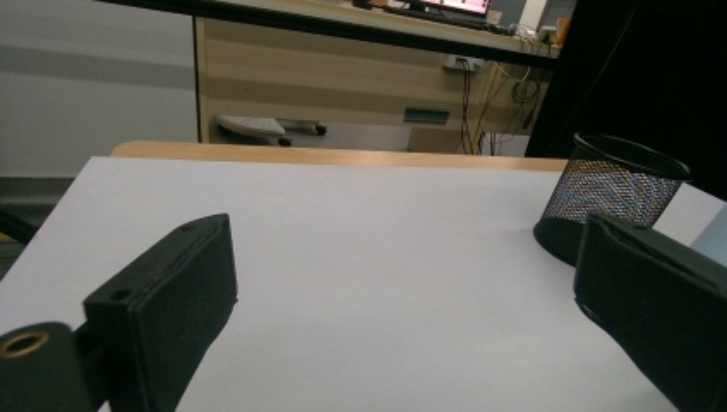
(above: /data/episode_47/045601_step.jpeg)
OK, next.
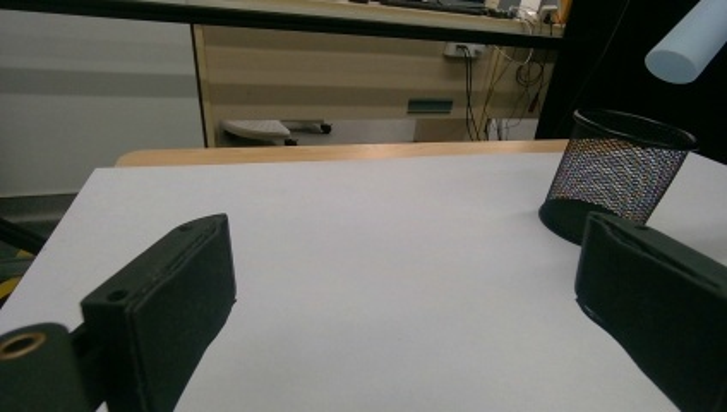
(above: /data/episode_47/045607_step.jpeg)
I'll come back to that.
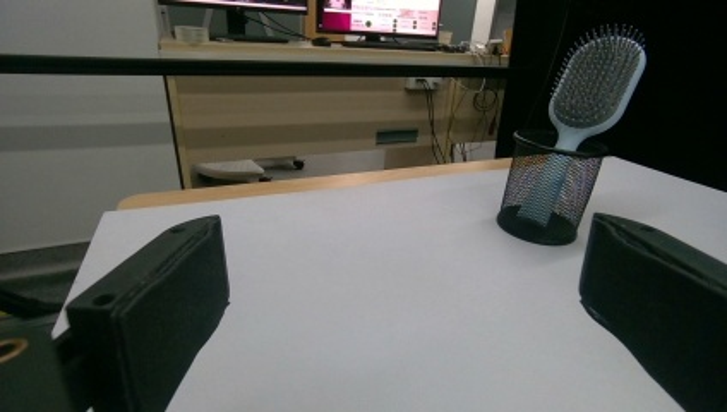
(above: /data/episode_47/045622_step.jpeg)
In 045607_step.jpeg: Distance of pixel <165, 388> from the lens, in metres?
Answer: 0.066 metres
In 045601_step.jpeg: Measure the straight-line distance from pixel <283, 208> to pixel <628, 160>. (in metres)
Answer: 0.304 metres
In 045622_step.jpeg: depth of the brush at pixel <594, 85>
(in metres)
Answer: 0.376 metres
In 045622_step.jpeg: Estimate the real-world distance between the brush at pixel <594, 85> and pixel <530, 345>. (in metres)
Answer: 0.279 metres
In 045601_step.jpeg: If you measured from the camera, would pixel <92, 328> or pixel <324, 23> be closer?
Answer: pixel <92, 328>
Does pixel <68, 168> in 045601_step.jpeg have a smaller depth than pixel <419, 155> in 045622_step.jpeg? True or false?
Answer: true
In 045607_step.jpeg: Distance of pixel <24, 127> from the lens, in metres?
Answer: 1.127 metres
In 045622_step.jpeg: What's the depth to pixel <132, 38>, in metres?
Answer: 1.115 metres
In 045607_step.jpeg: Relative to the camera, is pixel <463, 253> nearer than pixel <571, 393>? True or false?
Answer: false
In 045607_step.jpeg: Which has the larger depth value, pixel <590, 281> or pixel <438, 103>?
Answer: pixel <438, 103>
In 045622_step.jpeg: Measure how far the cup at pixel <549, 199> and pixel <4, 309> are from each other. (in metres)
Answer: 1.435 metres
